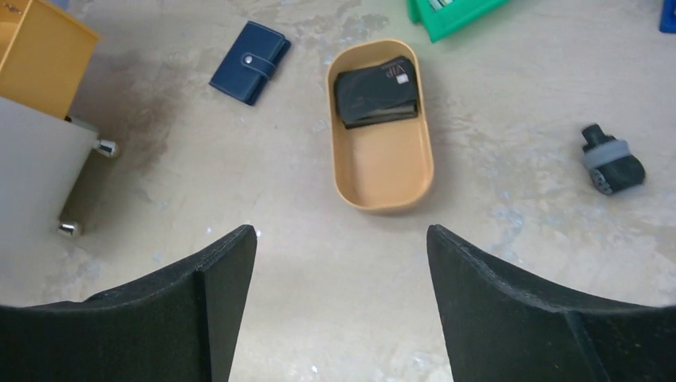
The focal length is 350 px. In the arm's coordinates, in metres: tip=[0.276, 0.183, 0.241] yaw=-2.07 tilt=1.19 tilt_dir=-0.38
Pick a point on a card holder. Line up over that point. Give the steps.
Card holder: at (261, 45)
Where the gripper would land: (405, 268)
Error right in the image ≈ -0.169 m
Error up in the image ≈ 0.289 m
Image right, in the arm's axes = (cos(yaw), sin(yaw)) = (cos(-2.07), sin(-2.07)) = (-0.479, -0.878)
Image up, in the arm's axes = (-sin(yaw), cos(yaw)) = (0.878, -0.479)
Move = error right × image right + error up × image up = -0.169 × (-0.479, -0.878) + 0.289 × (0.878, -0.479) = (0.335, 0.010) m
Goal = tip + move = (0.276, 0.183) + (0.335, 0.010) = (0.611, 0.193) m
Length of the move = √(0.335² + 0.010²) = 0.335 m
Lined up to begin with (within 0.02 m)? 0.335 ≥ 0.02, so no
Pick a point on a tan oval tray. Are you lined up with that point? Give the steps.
Tan oval tray: at (383, 163)
Where the gripper would land: (405, 268)
Error right in the image ≈ -0.017 m
Error up in the image ≈ 0.115 m
Image right, in the arm's axes = (cos(yaw), sin(yaw)) = (cos(-2.07), sin(-2.07)) = (-0.479, -0.878)
Image up, in the arm's axes = (-sin(yaw), cos(yaw)) = (0.878, -0.479)
Move = error right × image right + error up × image up = -0.017 × (-0.479, -0.878) + 0.115 × (0.878, -0.479) = (0.109, -0.040) m
Goal = tip + move = (0.276, 0.183) + (0.109, -0.040) = (0.385, 0.143) m
Length of the move = √(0.109² + (-0.040)²) = 0.116 m
Lined up (within 0.02 m)? 0.116 ≥ 0.02, so no
